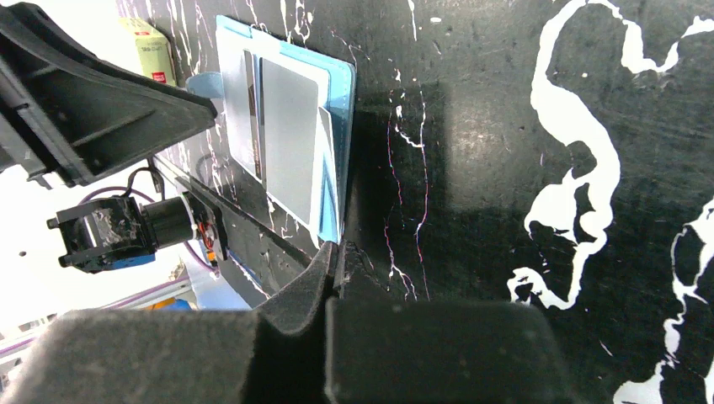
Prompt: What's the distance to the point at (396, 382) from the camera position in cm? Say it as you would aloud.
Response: Three centimetres

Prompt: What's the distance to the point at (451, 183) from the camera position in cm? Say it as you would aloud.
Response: Fourteen centimetres

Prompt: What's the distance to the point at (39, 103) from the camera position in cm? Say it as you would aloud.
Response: Nineteen centimetres

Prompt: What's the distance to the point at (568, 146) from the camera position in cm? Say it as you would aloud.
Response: Ten centimetres

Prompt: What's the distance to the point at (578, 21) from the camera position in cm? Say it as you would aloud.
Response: Nine centimetres

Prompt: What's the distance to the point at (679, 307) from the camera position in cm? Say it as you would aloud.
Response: Nine centimetres

